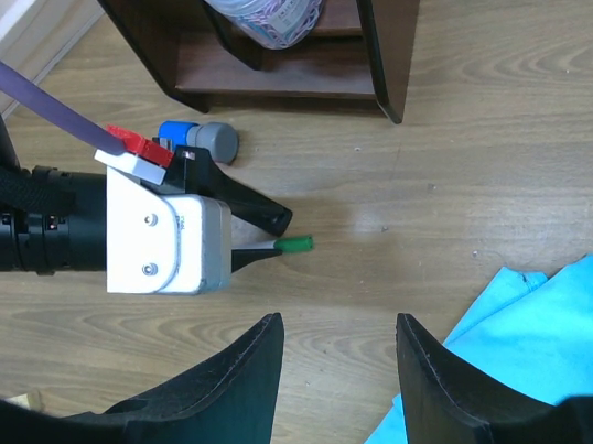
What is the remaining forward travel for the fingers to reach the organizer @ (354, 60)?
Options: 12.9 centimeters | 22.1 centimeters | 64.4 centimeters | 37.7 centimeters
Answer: 22.1 centimeters
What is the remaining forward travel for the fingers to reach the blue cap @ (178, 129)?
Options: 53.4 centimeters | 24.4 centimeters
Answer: 24.4 centimeters
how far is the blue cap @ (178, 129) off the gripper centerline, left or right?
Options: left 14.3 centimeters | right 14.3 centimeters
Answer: left 14.3 centimeters
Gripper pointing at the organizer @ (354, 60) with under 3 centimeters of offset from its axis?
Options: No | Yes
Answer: Yes
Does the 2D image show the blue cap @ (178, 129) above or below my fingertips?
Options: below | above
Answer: above
